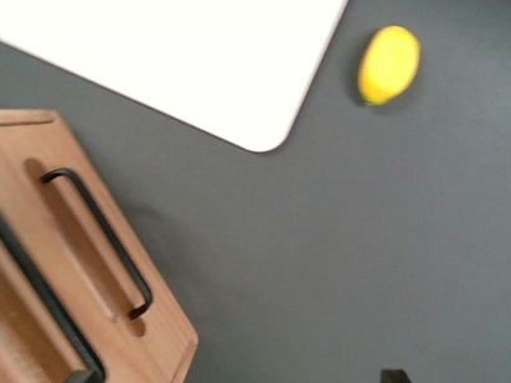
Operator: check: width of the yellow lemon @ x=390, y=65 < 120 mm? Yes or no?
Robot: yes
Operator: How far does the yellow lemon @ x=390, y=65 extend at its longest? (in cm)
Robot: Around 8.3 cm, longest side.
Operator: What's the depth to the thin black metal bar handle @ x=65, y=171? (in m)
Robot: Close to 0.462 m.
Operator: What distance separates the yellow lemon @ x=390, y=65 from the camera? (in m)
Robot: Around 0.502 m.
